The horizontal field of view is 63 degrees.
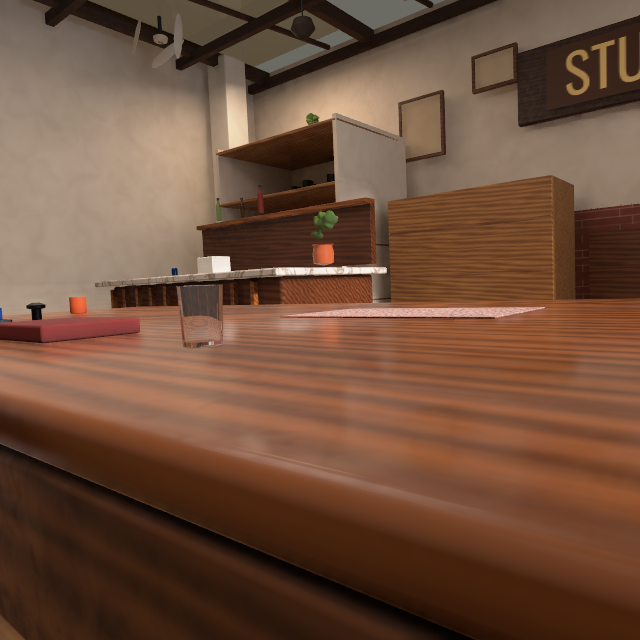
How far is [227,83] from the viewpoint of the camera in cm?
753.7

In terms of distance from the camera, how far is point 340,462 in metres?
0.24

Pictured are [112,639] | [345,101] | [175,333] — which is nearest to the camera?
[112,639]

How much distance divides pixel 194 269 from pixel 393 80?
383.4 centimetres

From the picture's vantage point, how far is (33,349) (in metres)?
0.85

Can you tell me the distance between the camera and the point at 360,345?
701 millimetres

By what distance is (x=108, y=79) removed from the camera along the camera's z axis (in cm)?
671.5

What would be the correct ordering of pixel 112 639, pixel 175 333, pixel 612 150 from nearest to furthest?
pixel 112 639 → pixel 175 333 → pixel 612 150

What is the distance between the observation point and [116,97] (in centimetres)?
680.1

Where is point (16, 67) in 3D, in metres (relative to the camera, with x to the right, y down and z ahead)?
(-3.408, -2.836, 5.876)

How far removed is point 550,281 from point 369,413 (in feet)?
16.83

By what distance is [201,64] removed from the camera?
784.3 cm

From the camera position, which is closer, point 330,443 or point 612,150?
point 330,443

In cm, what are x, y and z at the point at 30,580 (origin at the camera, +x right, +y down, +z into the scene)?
(-24.1, 21.7, 43.5)

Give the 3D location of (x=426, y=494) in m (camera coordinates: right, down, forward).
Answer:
(0.041, 0.068, 0.204)

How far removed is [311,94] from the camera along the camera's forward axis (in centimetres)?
788.2

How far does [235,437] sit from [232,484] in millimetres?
37

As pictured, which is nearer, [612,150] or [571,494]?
[571,494]

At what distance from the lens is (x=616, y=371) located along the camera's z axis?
0.44 m

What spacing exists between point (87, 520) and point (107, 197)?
7064 mm

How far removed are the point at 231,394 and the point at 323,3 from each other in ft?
23.03

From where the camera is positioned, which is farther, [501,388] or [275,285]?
[275,285]

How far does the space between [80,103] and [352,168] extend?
3501 millimetres
